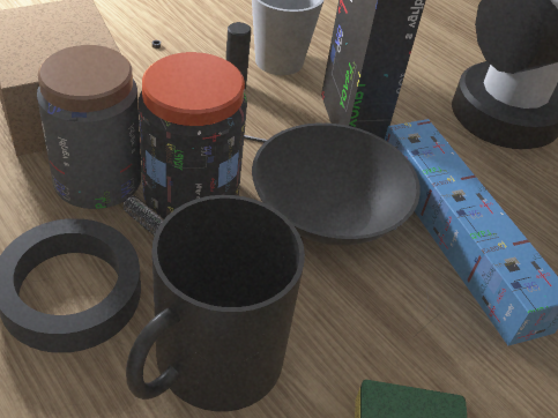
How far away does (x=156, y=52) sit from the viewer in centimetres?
72.8

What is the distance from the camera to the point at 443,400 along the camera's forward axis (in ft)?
1.459

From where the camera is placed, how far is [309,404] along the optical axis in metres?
0.460

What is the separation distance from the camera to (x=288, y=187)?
0.594 metres

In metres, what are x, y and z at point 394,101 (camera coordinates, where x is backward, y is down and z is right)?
(-0.601, -0.094, 0.100)

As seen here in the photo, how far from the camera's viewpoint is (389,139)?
612 millimetres

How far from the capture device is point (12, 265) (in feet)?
1.576

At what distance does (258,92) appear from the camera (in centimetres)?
69.5

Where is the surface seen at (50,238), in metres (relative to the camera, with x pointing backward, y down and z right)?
(-0.504, 0.023, -0.175)

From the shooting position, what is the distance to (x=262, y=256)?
0.457 m

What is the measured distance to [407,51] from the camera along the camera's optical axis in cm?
56.5
